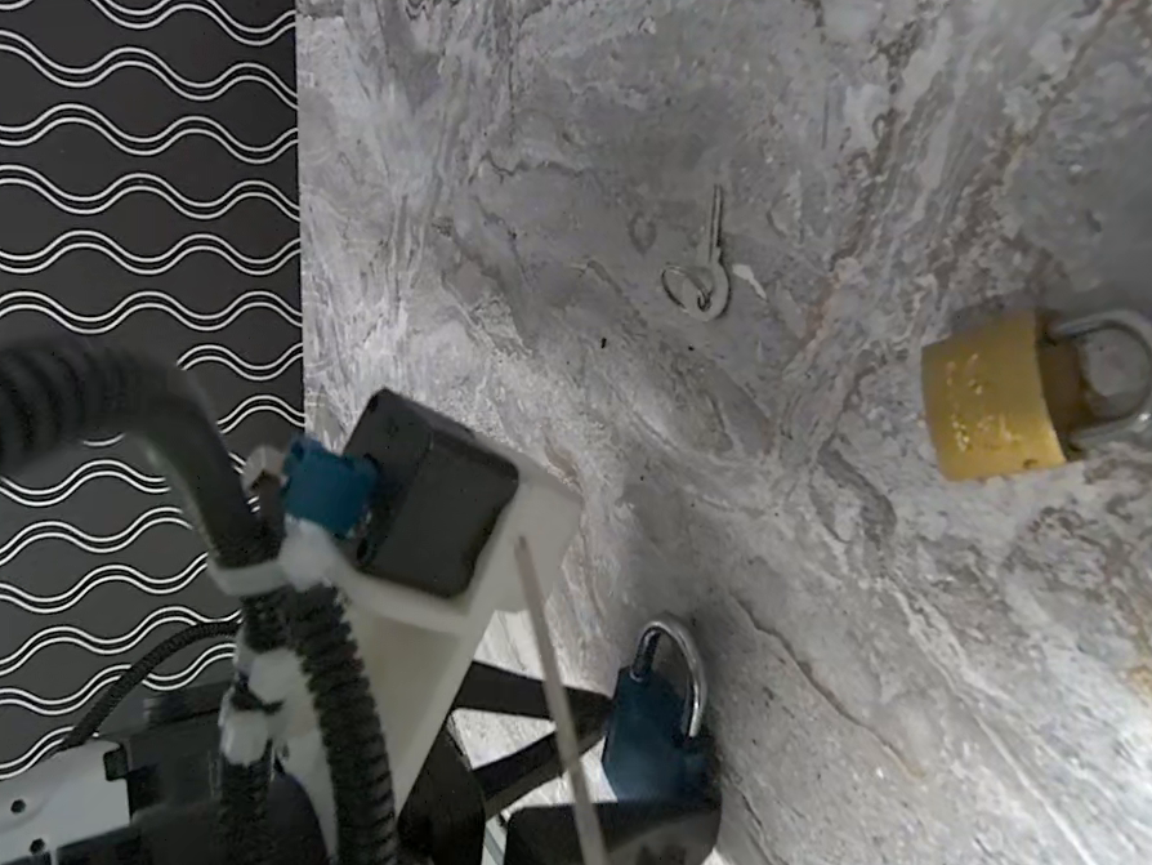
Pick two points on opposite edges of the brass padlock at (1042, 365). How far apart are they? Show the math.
Real span: about 2.4 cm
Edge pixels: (1032, 310), (1062, 463)
Apparent span = sqrt((1062 - 1032)^2 + (463 - 310)^2) = 156 px
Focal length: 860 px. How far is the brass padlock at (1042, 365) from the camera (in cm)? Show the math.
Distance = focal length * real span / apparent span = 860 * 2.4 / 156 = 13.2 cm
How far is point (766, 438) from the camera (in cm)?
21.7
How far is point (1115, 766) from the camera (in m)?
0.147
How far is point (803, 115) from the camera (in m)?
0.198
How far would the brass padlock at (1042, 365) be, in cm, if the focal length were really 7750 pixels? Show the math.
Distance = focal length * real span / apparent span = 7750 * 2.4 / 156 = 119.2 cm
